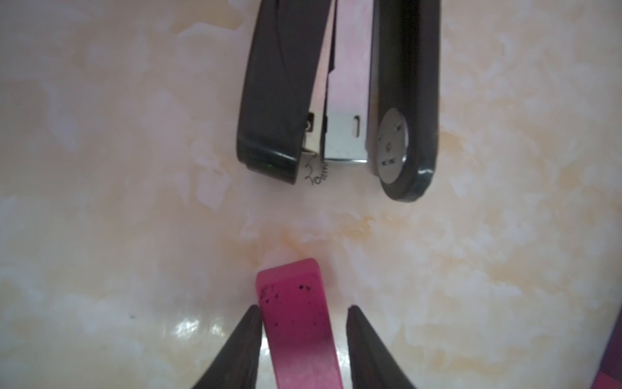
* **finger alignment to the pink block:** left: 0.5 cm / down: 0.7 cm
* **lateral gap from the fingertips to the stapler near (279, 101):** left: 0.9 cm
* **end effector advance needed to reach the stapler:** 2.0 cm
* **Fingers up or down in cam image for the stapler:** up
